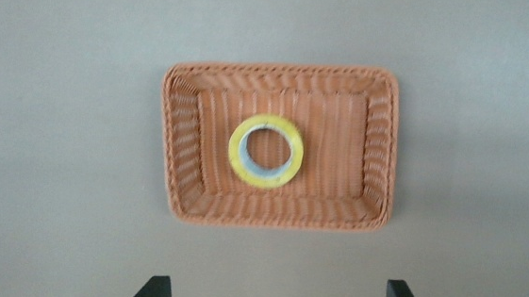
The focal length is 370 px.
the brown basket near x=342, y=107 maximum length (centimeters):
34.4
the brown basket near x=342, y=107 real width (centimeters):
24.3
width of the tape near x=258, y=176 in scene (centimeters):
11.5
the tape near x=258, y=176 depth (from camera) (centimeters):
57.7
